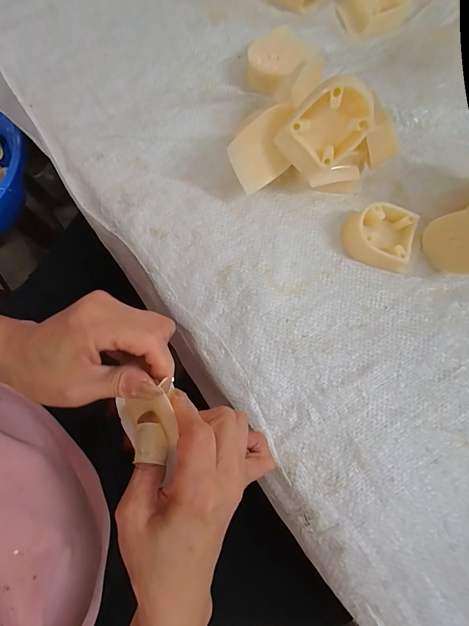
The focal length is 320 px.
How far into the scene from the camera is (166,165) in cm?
28.9

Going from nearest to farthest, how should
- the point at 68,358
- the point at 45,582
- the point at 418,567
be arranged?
the point at 68,358
the point at 45,582
the point at 418,567

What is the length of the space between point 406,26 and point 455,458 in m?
0.399

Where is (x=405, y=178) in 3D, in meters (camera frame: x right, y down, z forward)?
(0.148, -0.122, 0.317)

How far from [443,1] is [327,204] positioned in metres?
0.249

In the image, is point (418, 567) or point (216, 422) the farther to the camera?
point (418, 567)

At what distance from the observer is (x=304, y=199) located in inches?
11.79

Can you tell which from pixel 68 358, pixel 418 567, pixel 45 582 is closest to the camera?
pixel 68 358

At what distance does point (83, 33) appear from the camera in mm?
303

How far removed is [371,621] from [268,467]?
5.15 inches

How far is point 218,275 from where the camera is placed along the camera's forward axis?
0.906 feet

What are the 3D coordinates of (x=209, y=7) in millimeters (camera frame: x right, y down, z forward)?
(-31, -313, 329)

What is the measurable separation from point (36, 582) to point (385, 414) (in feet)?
0.888

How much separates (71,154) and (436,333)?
0.353 meters

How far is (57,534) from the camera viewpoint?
0.687 feet

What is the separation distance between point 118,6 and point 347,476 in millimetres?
485

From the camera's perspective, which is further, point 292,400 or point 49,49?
point 49,49

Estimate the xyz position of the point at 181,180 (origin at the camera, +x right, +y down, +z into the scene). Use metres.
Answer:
(-0.052, -0.120, 0.288)

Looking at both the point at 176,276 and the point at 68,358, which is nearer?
the point at 68,358

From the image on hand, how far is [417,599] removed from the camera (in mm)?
245

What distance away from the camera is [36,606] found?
0.189m

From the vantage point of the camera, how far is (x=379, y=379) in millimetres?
275

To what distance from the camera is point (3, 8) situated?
29.8 centimetres
